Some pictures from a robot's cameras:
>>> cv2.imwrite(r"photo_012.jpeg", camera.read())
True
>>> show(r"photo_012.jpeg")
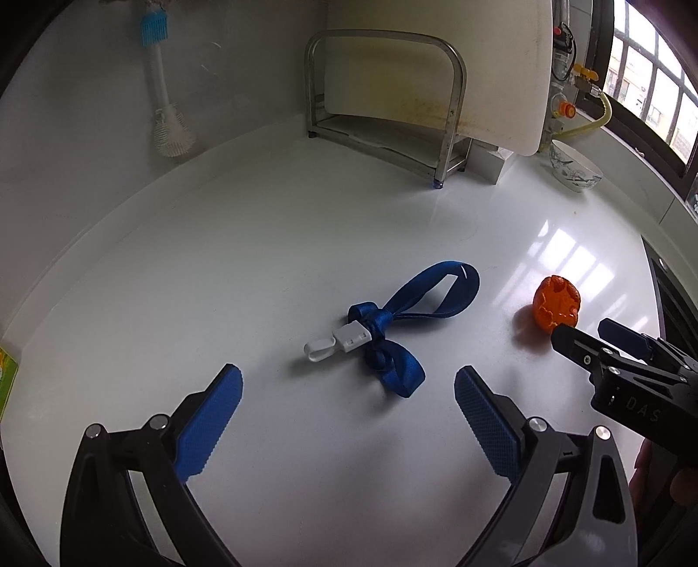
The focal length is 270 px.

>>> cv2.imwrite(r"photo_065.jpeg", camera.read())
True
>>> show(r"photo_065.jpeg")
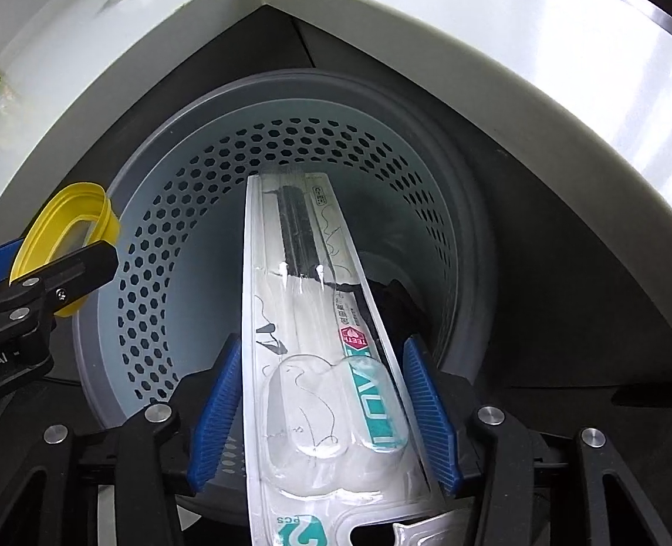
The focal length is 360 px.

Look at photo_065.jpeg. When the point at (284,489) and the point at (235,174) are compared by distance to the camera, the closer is the point at (284,489).
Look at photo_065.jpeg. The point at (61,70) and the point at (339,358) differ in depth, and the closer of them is the point at (339,358).
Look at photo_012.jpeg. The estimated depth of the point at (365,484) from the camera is 116 millimetres.
